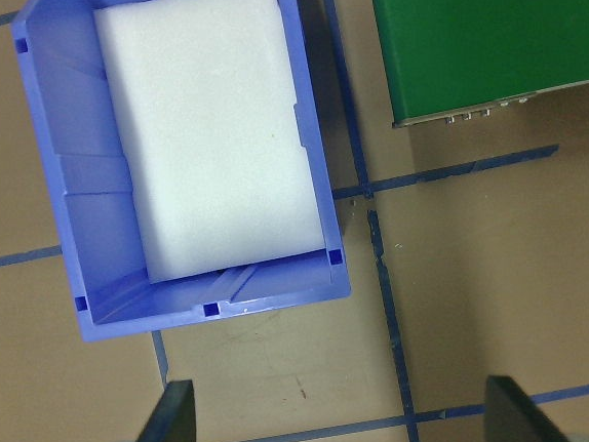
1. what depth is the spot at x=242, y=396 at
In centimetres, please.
49.1 cm
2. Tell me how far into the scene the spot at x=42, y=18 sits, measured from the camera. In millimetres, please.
355 mm
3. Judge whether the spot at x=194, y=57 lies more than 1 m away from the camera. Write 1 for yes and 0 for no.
0
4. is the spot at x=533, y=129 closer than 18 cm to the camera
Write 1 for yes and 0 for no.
0
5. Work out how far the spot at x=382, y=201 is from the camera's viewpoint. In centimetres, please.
45.7 cm
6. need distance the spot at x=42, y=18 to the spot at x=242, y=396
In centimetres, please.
38.3 cm
